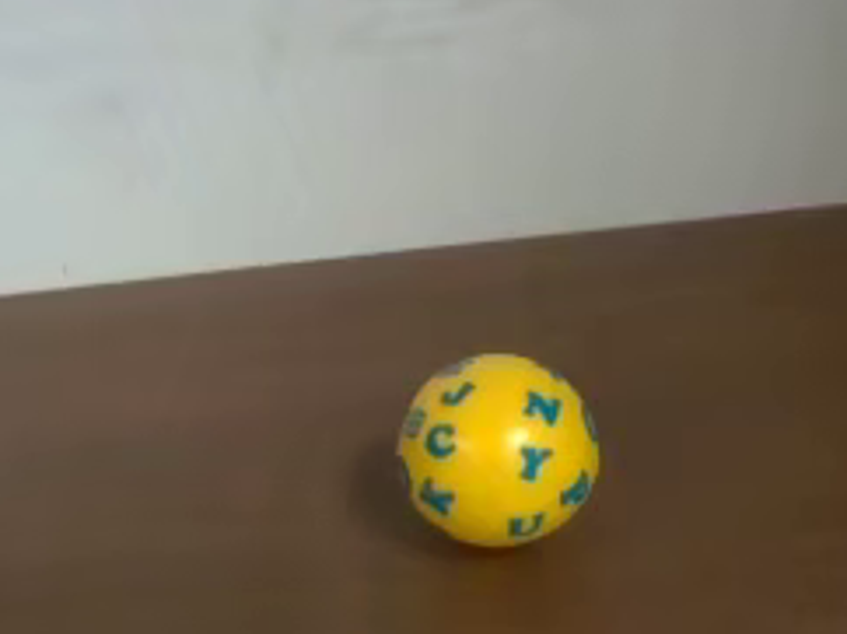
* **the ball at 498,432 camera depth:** 35.6 centimetres
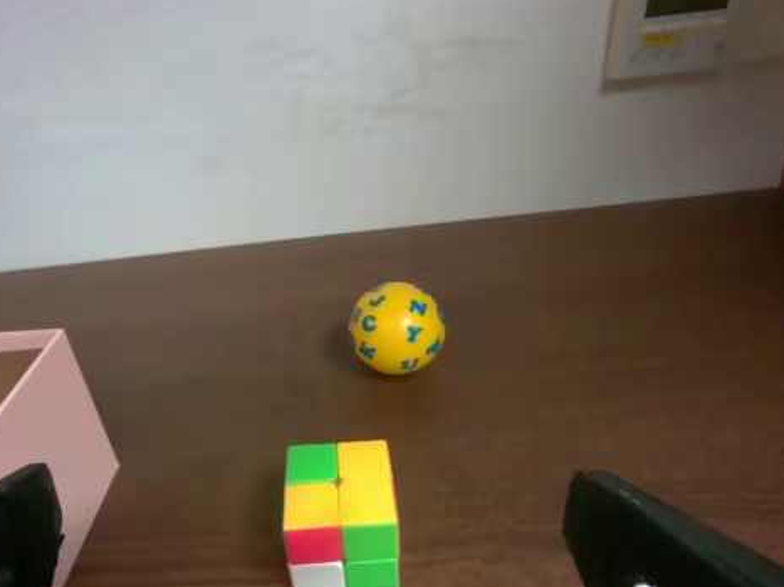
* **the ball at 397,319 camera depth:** 35.6 centimetres
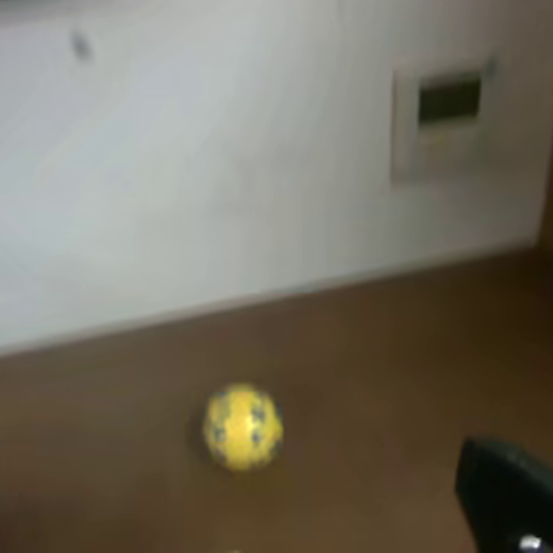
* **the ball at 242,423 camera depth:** 39.6 centimetres
